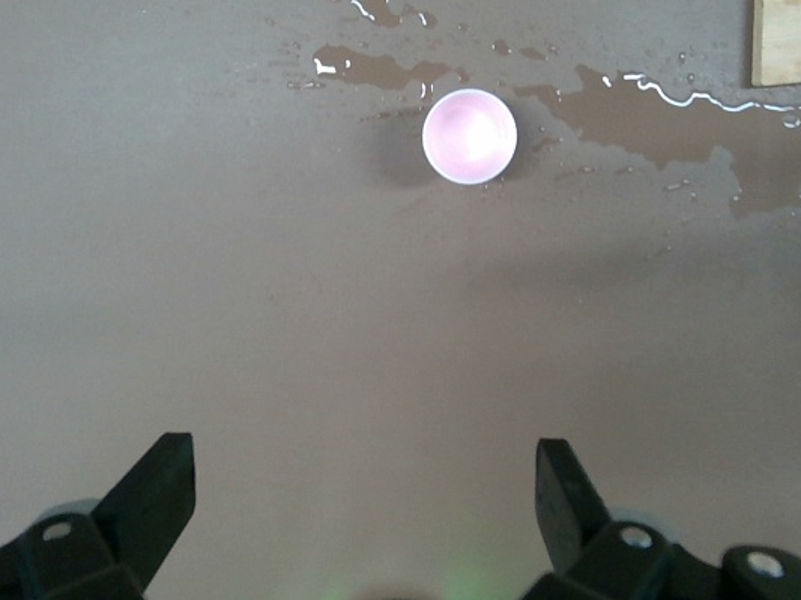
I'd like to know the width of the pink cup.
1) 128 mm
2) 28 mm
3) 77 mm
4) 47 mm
3
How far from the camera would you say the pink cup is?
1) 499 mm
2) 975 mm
1
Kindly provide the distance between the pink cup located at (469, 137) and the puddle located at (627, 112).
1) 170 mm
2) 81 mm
1
